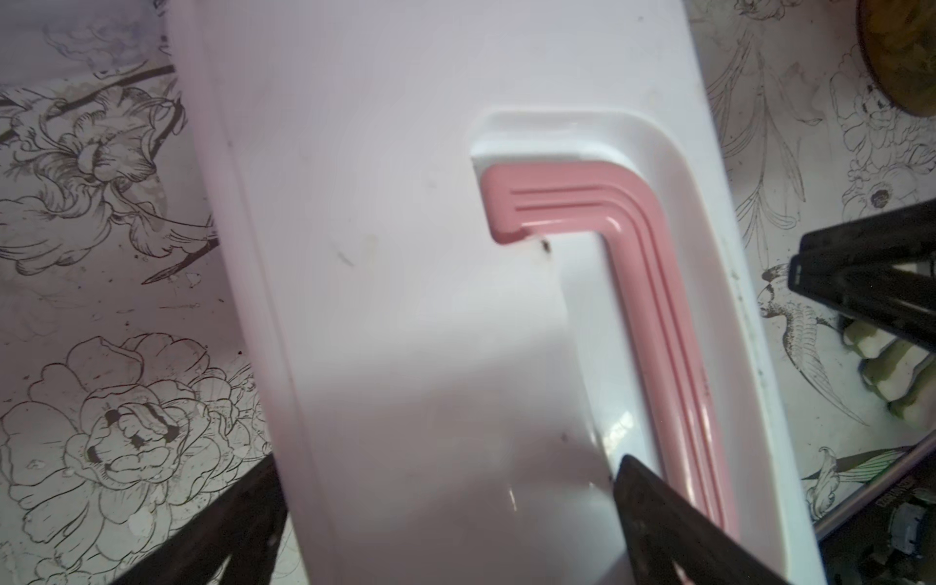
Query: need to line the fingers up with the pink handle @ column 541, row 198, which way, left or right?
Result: Going by the photo, right.
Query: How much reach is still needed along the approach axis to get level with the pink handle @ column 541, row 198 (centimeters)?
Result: Estimated 2.8 centimeters.
